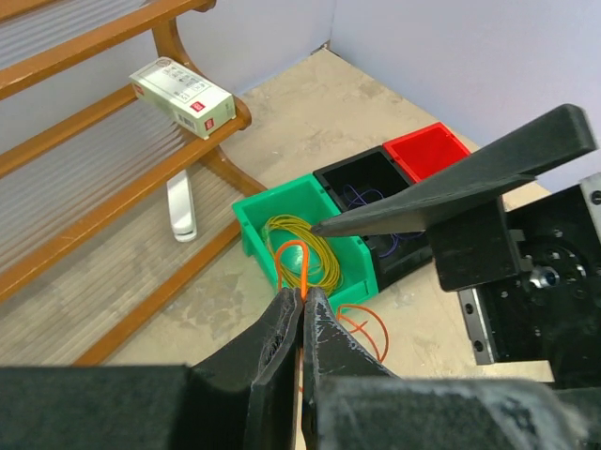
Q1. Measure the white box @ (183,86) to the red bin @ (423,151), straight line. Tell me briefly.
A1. Just about 37.9 centimetres.

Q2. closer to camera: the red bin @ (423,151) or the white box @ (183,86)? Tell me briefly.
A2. That's the white box.

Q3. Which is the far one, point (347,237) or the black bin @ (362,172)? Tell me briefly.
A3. The black bin @ (362,172) is further away.

